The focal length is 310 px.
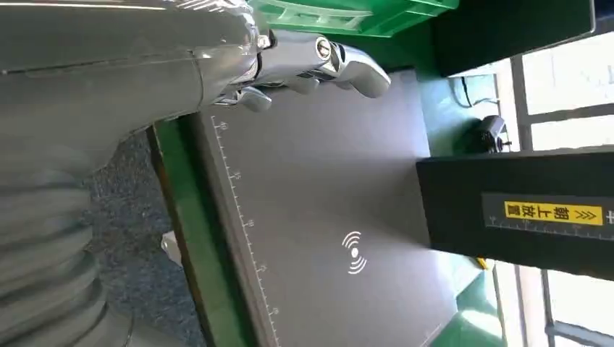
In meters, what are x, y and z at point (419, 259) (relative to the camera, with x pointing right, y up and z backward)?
(0.171, -0.134, -0.493)

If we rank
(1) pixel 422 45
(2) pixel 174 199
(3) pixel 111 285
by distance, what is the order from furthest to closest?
(3) pixel 111 285 → (1) pixel 422 45 → (2) pixel 174 199

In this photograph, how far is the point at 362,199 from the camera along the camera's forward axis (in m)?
0.416

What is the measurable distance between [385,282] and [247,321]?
0.678 feet

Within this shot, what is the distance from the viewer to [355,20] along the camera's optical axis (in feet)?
1.399

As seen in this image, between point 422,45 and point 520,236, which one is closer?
point 520,236

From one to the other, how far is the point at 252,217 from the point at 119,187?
0.770m

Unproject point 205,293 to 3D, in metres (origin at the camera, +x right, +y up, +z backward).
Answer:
(-0.107, -0.120, -0.312)

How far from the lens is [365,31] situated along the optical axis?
461 mm

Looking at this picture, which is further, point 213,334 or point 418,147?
point 418,147

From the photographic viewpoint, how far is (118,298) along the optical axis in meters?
0.874

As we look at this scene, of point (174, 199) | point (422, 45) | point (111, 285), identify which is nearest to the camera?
point (174, 199)

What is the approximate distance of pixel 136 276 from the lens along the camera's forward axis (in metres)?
0.906

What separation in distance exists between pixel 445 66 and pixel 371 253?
1.333 ft

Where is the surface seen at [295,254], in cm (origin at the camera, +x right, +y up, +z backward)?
(-1.9, -8.9, -34.4)

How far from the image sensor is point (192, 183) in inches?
12.19

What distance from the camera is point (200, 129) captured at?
0.289 meters

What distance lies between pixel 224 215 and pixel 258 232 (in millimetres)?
39

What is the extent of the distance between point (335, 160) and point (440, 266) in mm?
298

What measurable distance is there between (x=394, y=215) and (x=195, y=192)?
0.282m

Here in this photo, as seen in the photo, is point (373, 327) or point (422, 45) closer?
point (373, 327)

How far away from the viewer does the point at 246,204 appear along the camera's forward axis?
31.2 centimetres

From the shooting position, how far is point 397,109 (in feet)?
1.562
